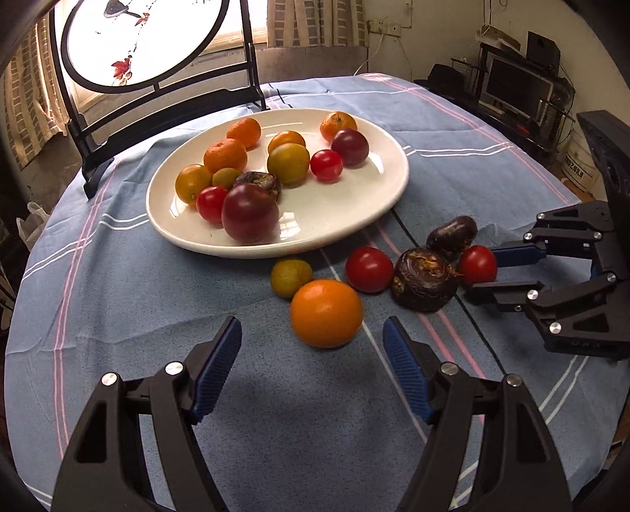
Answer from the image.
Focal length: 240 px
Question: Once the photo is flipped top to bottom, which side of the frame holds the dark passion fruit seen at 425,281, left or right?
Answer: Right.

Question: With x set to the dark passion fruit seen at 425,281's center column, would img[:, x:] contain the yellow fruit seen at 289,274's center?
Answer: No.

